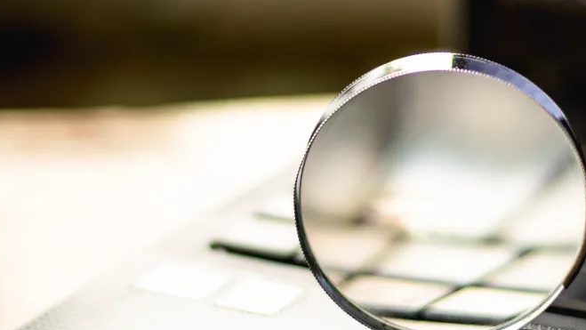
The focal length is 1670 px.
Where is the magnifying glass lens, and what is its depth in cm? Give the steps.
Location: (443, 200)
Endpoints: (315, 136), (577, 267)
Size in the image = sqrt((577 - 315)^2 + (267 - 136)^2) = 293 px
True size: about 6.1 cm
Depth = focal length * true size / size in the image = 1670 * 6.1 / 293 = 34.8 cm
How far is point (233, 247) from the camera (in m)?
0.394
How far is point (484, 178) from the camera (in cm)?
35.9
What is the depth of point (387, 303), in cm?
34.9
